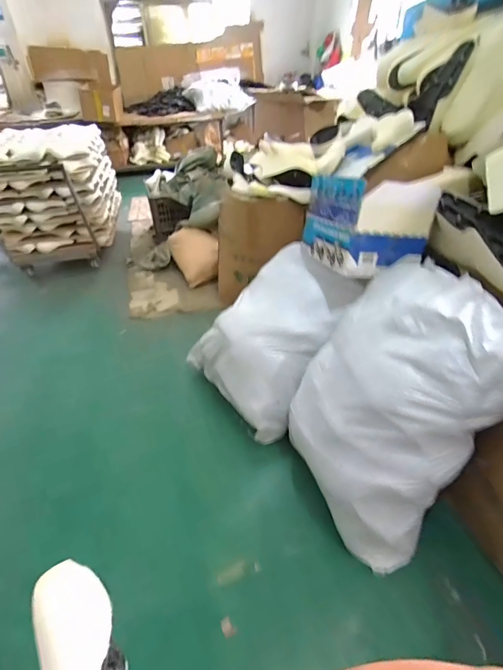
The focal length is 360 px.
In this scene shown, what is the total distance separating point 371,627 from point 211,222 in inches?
92.75

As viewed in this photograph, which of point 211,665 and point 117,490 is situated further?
point 117,490

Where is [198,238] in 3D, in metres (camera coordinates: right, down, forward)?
(-0.375, -0.686, 2.595)

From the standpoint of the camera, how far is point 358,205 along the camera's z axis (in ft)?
3.975

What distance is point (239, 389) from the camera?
5.047 feet

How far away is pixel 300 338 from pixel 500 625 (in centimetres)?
110.4

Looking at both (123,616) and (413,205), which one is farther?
(413,205)

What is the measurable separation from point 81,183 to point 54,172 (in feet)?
0.576

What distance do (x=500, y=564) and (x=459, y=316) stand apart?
0.820 meters

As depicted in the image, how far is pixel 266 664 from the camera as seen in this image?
105.3 centimetres

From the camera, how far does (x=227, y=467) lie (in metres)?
1.376

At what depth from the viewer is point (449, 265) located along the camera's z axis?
1193 mm

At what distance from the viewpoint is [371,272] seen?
1.332 metres

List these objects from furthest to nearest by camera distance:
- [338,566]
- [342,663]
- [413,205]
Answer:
[413,205] → [338,566] → [342,663]

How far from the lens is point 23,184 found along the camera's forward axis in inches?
94.43

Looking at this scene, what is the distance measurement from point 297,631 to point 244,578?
0.208 m

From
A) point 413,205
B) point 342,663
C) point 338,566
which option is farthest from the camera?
point 413,205

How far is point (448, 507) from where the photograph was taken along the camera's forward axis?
126.2 centimetres

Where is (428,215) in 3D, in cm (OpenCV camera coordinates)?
(62.0, -41.8, 127.8)

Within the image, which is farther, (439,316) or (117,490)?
(117,490)

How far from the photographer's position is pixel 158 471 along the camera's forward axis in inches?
51.19

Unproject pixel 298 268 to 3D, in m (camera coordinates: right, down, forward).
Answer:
(0.204, -0.288, 1.581)

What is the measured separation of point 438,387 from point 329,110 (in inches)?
88.44
